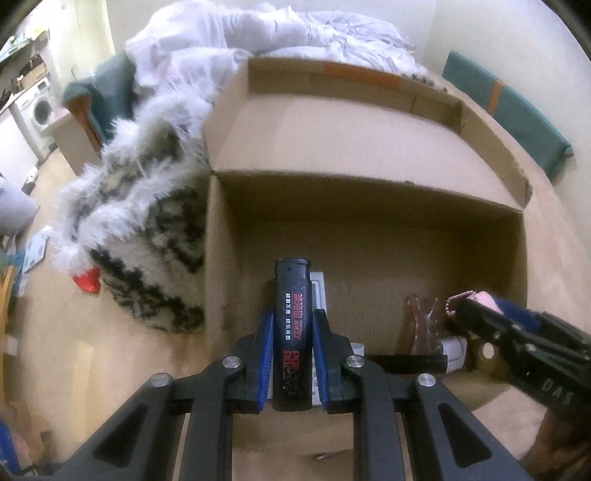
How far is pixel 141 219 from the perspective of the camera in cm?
18.8

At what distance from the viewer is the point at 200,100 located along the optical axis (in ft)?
0.566

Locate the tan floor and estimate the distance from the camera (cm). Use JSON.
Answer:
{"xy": [140, 377], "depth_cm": 18.9}

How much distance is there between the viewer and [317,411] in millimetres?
165

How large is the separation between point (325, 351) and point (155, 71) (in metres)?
0.495

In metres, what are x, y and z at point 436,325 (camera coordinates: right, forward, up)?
(0.165, 0.227, -0.096)

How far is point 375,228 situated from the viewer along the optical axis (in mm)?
245

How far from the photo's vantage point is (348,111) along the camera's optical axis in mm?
218

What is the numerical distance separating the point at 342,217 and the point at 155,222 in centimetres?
17.4

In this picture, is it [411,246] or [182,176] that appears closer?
[182,176]

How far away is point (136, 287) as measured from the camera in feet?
0.619

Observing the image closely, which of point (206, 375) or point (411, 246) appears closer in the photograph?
point (206, 375)

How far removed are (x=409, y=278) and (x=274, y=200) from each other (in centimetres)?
17.0

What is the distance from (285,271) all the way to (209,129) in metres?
0.095

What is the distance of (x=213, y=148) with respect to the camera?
0.135 metres

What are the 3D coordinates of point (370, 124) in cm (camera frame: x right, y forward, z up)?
(7.1, 19.9, 11.0)

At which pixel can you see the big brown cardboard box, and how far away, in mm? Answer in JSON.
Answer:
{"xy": [372, 238], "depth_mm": 243}

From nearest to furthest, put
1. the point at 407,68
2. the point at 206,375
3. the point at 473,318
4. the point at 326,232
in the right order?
the point at 206,375 < the point at 473,318 < the point at 326,232 < the point at 407,68

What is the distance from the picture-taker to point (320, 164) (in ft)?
0.469
